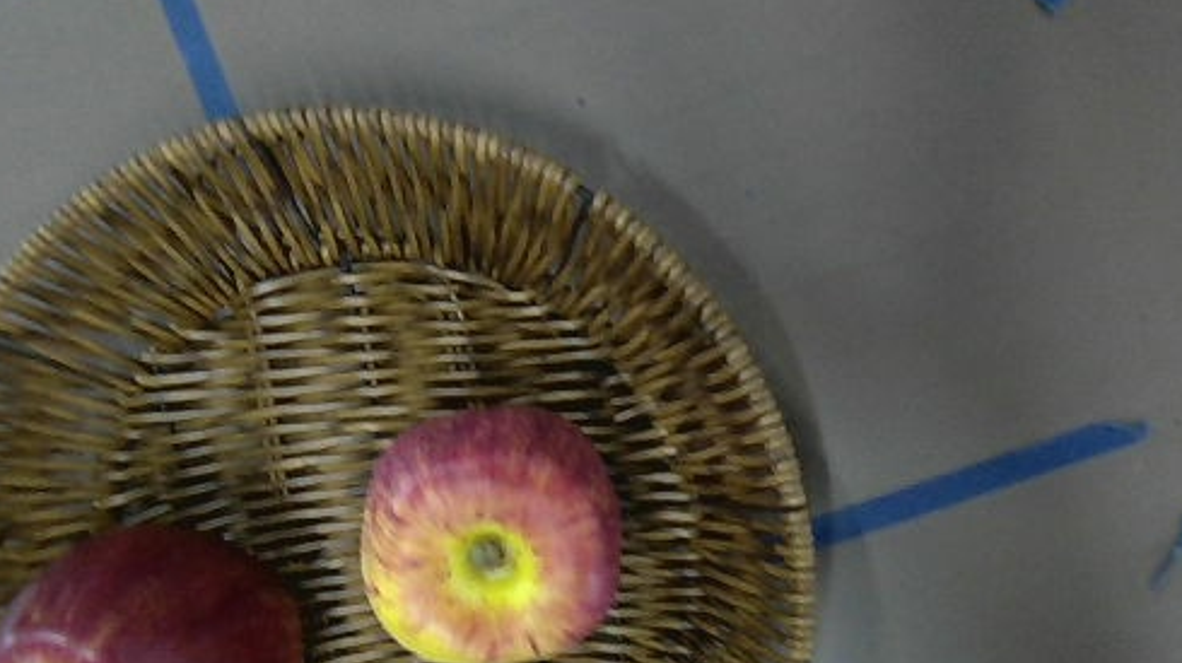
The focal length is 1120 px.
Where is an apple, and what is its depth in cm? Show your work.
Position in the image: (490, 548)
Opposite edges: (363, 536), (621, 536)
Size in the image = 621 - 363 = 258 px
True size ≈ 6.4 cm
Distance = focal length · true size / size in the image = 1120 · 6.4 / 258 = 27.8 cm
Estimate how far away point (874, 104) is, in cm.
32.1
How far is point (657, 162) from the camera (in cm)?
32.7
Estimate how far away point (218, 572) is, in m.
0.29
